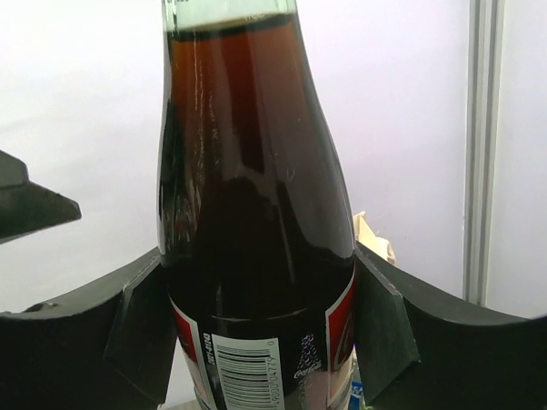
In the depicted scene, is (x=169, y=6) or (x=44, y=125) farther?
(x=44, y=125)

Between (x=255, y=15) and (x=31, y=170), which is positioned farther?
(x=31, y=170)

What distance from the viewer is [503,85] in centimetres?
50.1

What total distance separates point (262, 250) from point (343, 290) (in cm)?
3.2

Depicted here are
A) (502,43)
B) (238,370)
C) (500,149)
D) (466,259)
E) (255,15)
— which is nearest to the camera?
(255,15)

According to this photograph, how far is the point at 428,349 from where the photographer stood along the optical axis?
0.224 feet

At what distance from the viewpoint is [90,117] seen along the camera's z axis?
45.3 centimetres

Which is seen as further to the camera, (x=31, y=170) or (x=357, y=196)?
(x=357, y=196)

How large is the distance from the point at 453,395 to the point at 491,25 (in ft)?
1.858

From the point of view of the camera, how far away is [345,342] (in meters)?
0.110

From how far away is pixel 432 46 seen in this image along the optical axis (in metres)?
0.499

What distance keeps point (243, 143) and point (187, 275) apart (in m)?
0.036

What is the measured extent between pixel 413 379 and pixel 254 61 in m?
0.074

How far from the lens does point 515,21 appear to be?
1.500 ft

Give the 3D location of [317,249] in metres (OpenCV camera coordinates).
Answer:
(0.011, 0.011, 0.087)

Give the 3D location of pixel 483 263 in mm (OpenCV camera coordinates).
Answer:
(380, 105, 637)

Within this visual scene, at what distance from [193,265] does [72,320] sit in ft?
0.092

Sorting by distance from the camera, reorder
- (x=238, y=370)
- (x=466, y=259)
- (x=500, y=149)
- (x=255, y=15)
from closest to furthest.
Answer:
(x=255, y=15)
(x=238, y=370)
(x=500, y=149)
(x=466, y=259)

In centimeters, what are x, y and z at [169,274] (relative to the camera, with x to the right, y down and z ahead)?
(-2.8, 1.9, 9.7)

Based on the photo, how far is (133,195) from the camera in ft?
1.648

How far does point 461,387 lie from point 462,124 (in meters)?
0.580

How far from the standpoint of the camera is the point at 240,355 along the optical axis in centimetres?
9.1

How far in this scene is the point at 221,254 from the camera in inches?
3.18
